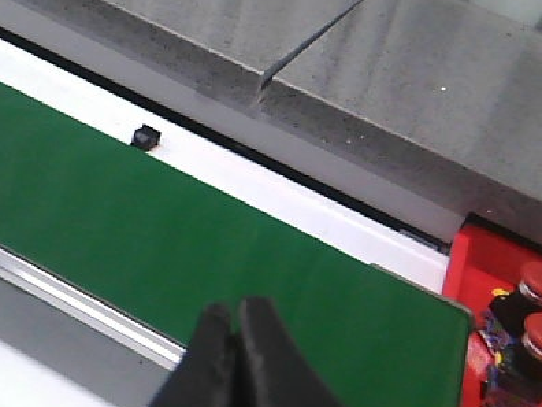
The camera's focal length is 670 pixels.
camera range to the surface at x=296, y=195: 26.1in
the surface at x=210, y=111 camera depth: 26.6in
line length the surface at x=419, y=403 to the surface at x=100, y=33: 18.5in
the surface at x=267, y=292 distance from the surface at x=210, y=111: 11.8in
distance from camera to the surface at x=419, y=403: 15.5in
